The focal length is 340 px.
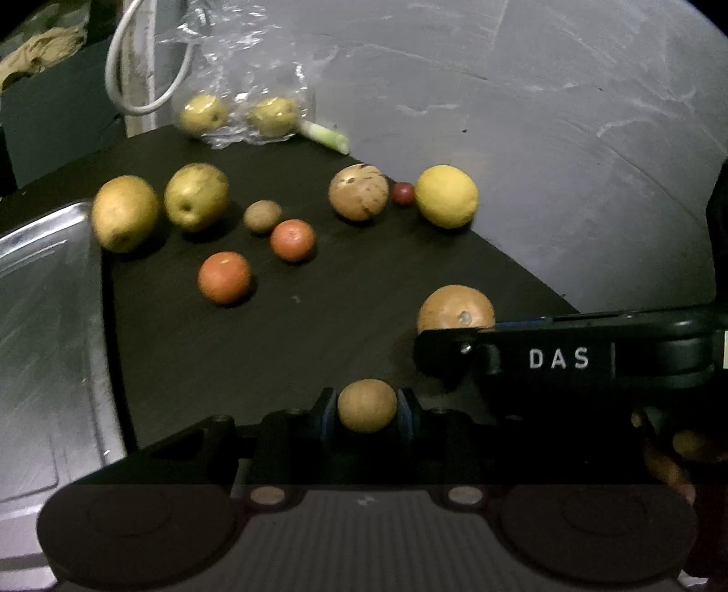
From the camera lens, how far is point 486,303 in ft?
0.628

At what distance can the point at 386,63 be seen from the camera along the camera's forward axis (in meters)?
0.281

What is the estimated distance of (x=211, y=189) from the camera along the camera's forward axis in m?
0.208

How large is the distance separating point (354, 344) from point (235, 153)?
285 mm

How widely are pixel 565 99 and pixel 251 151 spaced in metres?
0.333

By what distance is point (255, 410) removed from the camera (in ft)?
0.535

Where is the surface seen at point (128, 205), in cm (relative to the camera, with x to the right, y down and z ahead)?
(-16.4, -7.5, 18.0)

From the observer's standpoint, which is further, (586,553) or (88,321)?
(88,321)

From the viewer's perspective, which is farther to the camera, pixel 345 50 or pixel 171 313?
pixel 345 50

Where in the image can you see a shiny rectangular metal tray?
(41, 292)

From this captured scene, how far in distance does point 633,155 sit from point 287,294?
0.937ft

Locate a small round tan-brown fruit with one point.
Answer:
[366,405]

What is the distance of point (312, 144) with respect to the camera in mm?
382

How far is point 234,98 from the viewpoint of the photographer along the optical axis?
313mm

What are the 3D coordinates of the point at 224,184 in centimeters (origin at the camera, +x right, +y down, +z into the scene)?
(-10.6, -9.7, 22.1)

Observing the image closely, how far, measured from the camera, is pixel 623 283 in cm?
23.6

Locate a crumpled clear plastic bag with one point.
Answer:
[241,87]

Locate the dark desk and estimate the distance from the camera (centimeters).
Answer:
(282, 346), 19.1 centimeters

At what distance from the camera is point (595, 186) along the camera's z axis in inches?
8.53

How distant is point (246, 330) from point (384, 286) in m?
0.101
